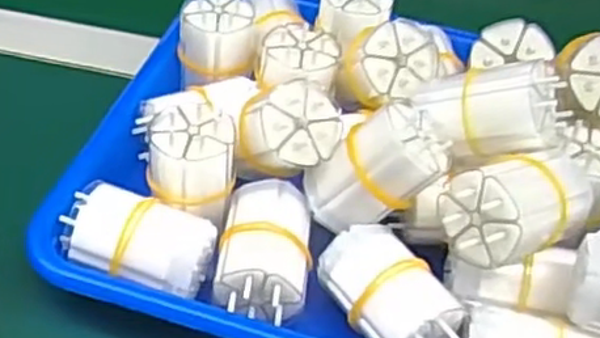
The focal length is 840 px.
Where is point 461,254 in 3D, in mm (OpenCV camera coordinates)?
(65, 35, 348)

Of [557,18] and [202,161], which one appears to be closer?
[202,161]

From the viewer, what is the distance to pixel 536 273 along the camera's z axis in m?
0.372

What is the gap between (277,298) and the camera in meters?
0.350

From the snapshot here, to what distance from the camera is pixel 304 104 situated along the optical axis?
368mm

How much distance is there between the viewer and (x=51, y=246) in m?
0.360

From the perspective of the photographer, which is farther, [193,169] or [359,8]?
[359,8]

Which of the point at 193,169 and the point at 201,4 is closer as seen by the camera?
the point at 193,169

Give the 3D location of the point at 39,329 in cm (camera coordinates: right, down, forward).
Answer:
(-11.6, 7.1, 36.7)

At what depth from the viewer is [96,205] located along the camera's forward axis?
36.2 cm

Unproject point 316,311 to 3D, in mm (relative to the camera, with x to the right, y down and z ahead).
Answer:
(7, 61, 364)

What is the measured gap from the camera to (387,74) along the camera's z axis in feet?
1.324

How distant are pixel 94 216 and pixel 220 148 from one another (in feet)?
0.203

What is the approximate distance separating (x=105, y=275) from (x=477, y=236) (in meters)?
0.156

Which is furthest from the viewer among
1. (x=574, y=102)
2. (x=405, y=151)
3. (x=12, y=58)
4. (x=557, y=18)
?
(x=557, y=18)

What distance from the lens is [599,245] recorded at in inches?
13.25

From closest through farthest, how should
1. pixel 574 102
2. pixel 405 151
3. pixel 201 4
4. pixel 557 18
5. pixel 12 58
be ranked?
pixel 405 151
pixel 574 102
pixel 201 4
pixel 12 58
pixel 557 18

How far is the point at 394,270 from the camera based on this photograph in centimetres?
35.8

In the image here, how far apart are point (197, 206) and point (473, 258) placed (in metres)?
0.124

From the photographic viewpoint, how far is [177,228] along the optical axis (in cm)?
36.0

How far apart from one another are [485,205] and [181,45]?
0.196 meters

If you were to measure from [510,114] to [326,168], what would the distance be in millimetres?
81

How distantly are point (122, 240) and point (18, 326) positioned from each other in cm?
6.5
